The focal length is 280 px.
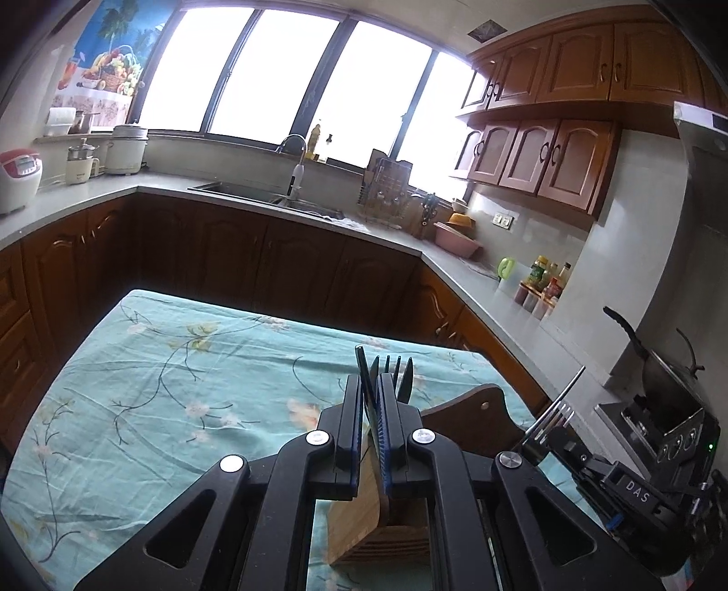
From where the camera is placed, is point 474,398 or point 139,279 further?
point 139,279

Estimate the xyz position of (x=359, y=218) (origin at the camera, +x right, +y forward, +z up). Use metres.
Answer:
(-0.042, 1.568, 0.537)

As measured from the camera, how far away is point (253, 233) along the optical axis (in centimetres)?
112.4

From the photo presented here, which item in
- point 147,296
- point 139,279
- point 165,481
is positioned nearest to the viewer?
point 165,481

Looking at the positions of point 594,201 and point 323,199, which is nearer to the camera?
point 594,201

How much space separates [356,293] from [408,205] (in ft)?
2.376

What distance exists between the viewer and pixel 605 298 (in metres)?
0.721

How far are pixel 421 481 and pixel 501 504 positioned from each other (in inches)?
0.94

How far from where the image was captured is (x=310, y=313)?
4.461ft

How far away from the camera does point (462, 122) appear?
62.20 inches

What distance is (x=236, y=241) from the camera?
1124 millimetres

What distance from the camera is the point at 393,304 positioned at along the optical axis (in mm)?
1421

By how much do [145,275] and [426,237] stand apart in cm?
165.7

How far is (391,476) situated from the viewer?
0.230 ft

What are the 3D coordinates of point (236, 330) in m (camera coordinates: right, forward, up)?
(-0.205, 0.414, -0.029)

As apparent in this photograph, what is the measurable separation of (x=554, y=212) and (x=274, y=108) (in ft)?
5.615

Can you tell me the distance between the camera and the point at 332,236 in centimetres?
120.6
